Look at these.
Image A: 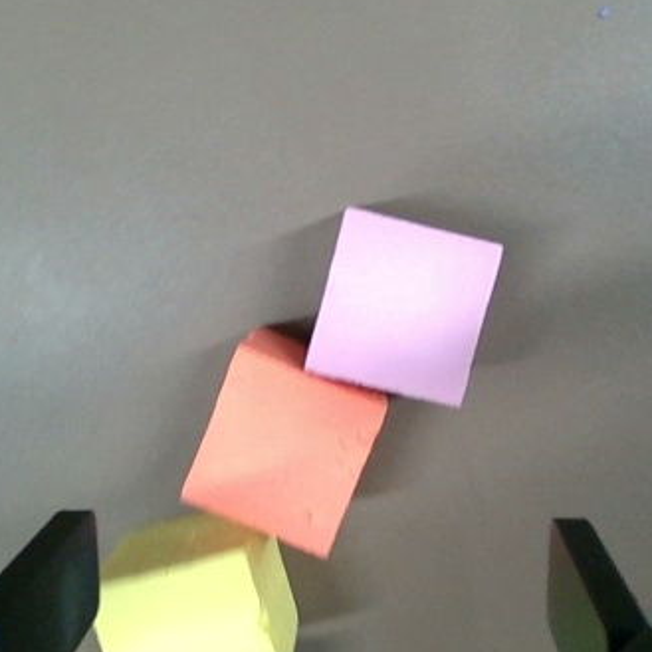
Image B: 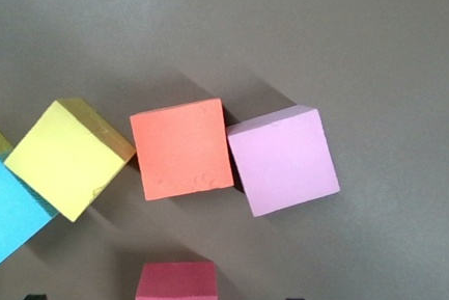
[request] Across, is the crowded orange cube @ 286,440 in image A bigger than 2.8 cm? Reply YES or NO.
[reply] YES
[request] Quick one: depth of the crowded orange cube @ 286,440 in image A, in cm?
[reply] The crowded orange cube @ 286,440 in image A sits about 28.4 cm away.
